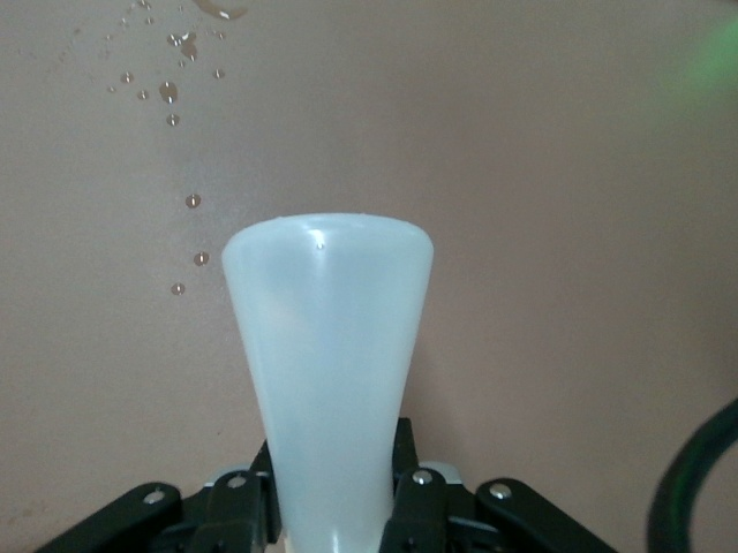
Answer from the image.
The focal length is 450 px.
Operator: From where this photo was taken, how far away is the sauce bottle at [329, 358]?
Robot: 117 millimeters
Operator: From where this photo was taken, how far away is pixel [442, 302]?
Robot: 332 millimeters
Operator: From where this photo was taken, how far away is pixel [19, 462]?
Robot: 277 millimeters
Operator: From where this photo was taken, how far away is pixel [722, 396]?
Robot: 336 millimeters
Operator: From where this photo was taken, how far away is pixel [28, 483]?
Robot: 275 millimeters
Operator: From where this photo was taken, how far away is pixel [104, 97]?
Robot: 346 millimeters
